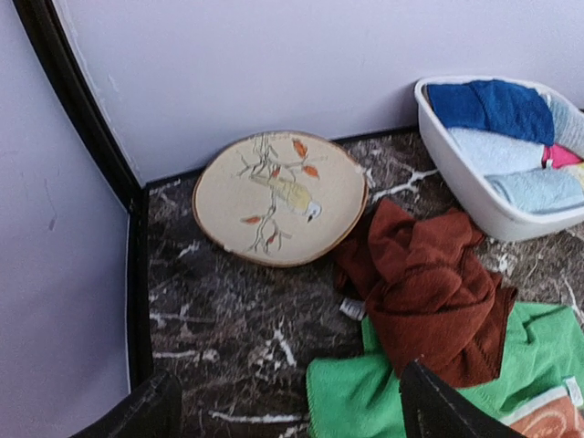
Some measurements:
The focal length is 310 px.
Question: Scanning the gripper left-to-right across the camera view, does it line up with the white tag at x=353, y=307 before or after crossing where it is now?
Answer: After

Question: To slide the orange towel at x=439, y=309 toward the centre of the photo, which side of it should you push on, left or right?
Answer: Right

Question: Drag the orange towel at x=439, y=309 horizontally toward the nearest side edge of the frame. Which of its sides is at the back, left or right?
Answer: Left

